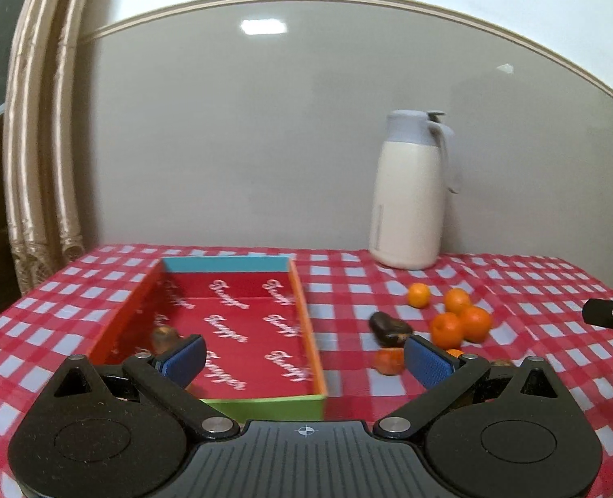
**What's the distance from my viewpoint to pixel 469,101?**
approximately 0.52 m

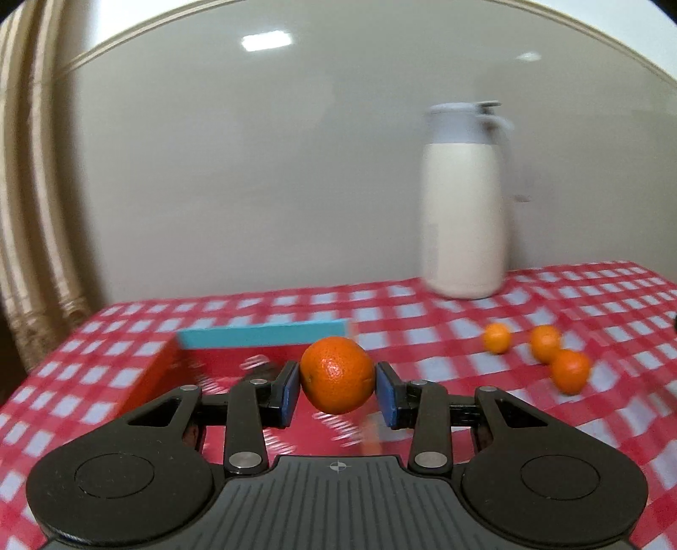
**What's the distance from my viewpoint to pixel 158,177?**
approximately 0.47 m

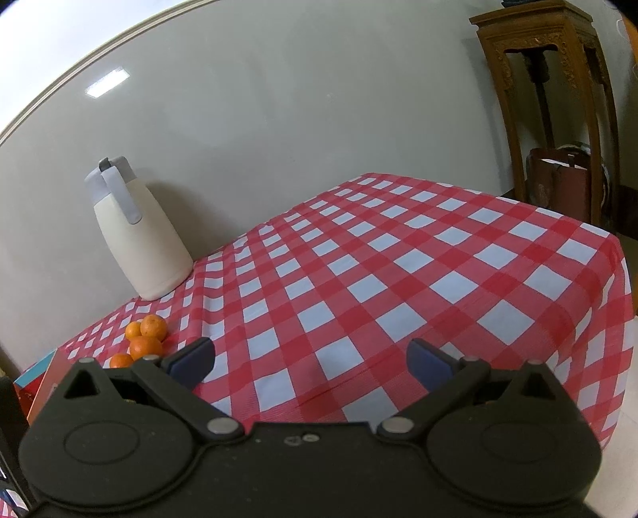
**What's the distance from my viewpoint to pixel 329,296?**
approximately 0.30 m

